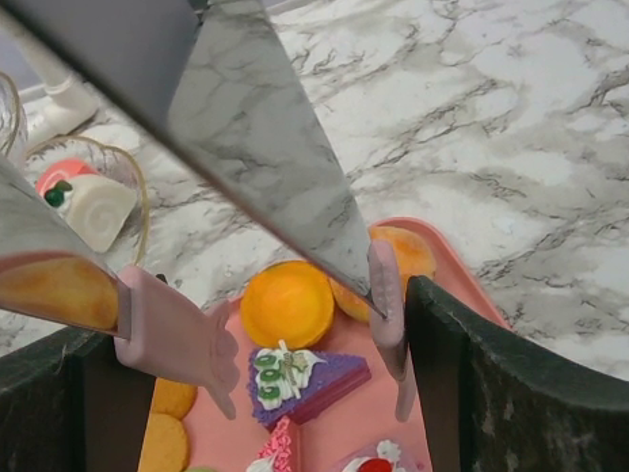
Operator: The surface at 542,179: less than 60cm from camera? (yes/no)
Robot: yes
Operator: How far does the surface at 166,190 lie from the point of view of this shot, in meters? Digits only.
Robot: 0.463
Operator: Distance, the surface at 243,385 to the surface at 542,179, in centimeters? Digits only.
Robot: 25.2
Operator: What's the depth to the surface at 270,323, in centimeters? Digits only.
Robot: 34.2
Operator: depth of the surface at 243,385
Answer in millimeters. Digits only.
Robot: 350
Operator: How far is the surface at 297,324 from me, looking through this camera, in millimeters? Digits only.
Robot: 336
